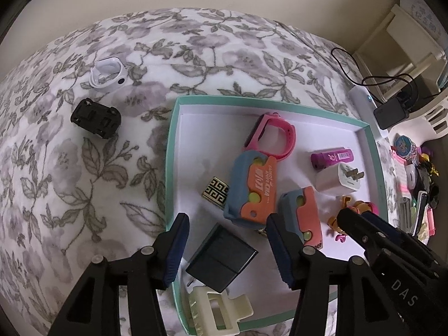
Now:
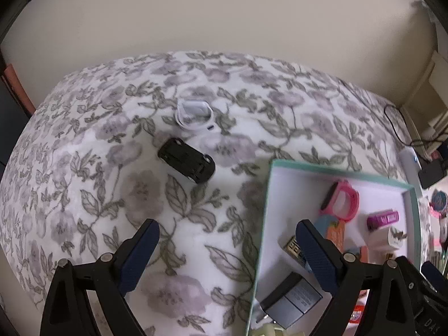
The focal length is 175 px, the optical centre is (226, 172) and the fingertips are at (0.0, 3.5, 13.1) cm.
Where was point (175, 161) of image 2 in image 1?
[85, 122]
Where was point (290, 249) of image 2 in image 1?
[206, 194]
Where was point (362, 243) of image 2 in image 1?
[307, 183]
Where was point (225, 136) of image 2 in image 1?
[137, 86]
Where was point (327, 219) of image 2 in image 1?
[250, 155]
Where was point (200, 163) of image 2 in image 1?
[105, 117]
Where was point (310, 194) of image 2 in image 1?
[229, 131]
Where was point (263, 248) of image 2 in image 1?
[178, 198]
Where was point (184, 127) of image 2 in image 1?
[97, 87]
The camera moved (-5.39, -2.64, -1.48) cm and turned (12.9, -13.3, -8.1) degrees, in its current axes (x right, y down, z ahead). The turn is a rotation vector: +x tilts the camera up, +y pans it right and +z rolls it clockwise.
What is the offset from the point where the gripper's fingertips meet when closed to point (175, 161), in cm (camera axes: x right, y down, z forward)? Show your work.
Same point in image 1: (85, 122)
Lens distortion: too large to triangulate
Depth ≈ 20.1 cm
Right of the camera = (x - centre x) · depth / focal length = (175 - 226) · 20.1 / 175 = -5.9 cm
Down from the camera = (y - centre y) · depth / focal length = (161 - 172) · 20.1 / 175 = -1.3 cm
Offset = (right, down, depth) - fingertips = (-5.9, -1.3, 20.1) - (0.0, 3.5, 13.1) = (-5.9, -4.8, 7.0) cm
If I closed now, would that point be between the fingertips? no
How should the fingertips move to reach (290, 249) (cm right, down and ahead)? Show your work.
Same point in image 1: (206, 194)
Lens distortion: too large to triangulate
Depth ≈ 16.0 cm
Right of the camera ≈ 6.5 cm
Down from the camera ≈ 7.9 cm
Offset = (right, down, depth) - fingertips = (6.5, 7.9, 16.0) - (0.0, 3.5, 13.1) = (6.5, 4.4, 2.9) cm
If I closed now, would that point be between the fingertips? no
